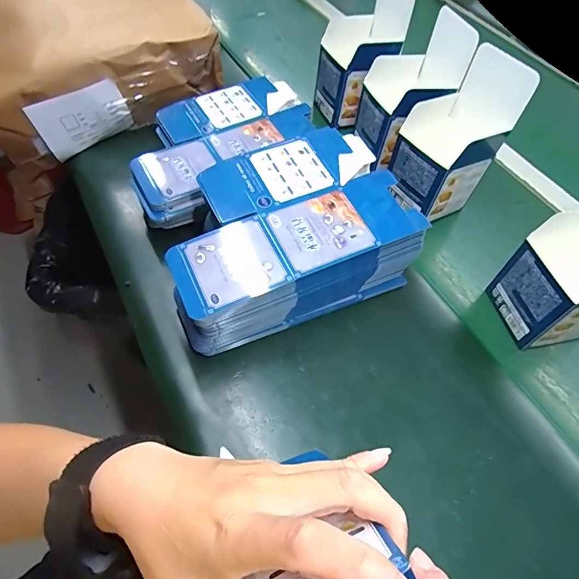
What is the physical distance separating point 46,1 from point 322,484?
677 mm

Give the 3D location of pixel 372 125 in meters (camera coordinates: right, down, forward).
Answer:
(0.110, -0.216, 0.540)

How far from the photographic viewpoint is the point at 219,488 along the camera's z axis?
0.621 feet

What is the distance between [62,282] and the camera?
69.9cm

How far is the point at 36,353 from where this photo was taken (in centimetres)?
115.3

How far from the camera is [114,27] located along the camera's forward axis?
51.5 cm

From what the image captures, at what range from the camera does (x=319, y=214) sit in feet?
1.28

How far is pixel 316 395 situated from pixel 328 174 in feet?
0.73

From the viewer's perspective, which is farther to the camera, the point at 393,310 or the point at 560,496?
the point at 393,310

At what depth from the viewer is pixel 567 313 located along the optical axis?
38.3 centimetres

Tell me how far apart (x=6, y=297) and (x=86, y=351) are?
1.057 ft

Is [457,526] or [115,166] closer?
[457,526]

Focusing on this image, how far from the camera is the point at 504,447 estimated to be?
379 mm

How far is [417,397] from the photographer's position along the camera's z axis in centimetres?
40.6

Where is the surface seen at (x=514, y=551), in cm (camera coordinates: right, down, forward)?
(18.5, 21.6, 33.7)

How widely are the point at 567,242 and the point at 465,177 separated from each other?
14.5 cm

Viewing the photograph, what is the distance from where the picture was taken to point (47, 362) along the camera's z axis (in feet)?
3.77

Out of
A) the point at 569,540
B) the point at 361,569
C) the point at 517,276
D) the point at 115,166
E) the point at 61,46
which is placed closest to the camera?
the point at 361,569

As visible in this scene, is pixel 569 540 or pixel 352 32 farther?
pixel 352 32

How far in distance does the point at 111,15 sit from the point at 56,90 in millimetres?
137

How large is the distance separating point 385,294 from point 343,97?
0.30m

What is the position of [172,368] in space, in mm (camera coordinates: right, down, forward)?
(-115, 78, 402)

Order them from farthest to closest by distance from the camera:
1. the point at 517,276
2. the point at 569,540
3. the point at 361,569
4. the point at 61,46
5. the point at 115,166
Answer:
the point at 115,166
the point at 61,46
the point at 517,276
the point at 569,540
the point at 361,569
